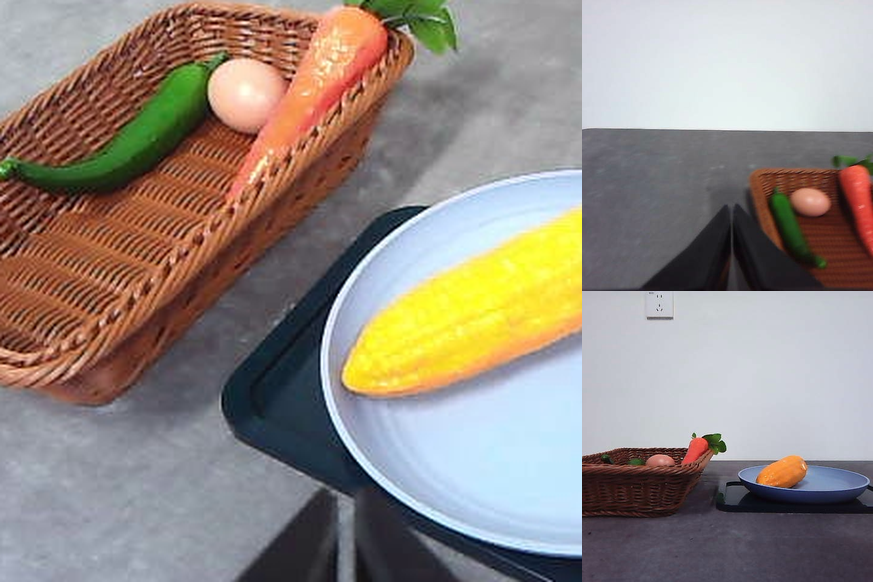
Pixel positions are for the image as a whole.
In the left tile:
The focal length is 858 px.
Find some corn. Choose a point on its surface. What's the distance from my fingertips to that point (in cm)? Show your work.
Where the fingertips would meet: at (348, 513), depth ≈ 12.3 cm
Corn: at (508, 300), depth ≈ 33.3 cm
Forward = object depth - fingertip depth = 33.3 - 12.3 = 21.0 cm
Right of the fingertips ≈ 6.4 cm
Down from the fingertips ≈ -3.2 cm
Distance = √(forward² + right² + down²) = √(21.0² + 6.4² + (-3.2)²) = 22.2 cm
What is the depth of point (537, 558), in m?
0.299
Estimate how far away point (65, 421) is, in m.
0.398
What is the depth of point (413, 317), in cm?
33.8
